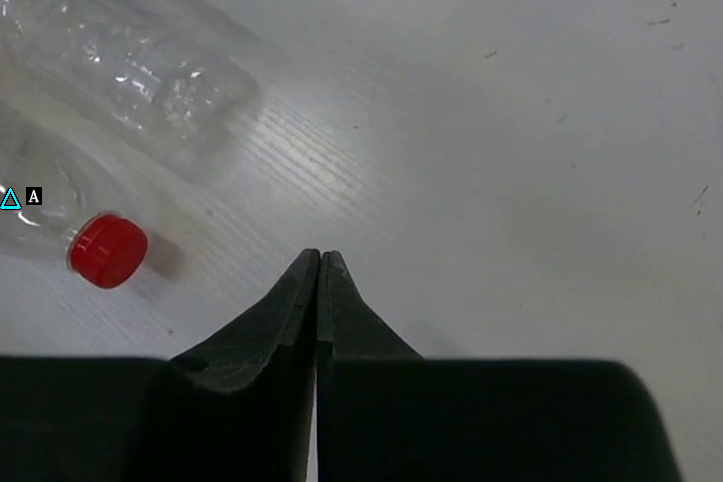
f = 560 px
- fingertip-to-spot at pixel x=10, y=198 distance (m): 0.18
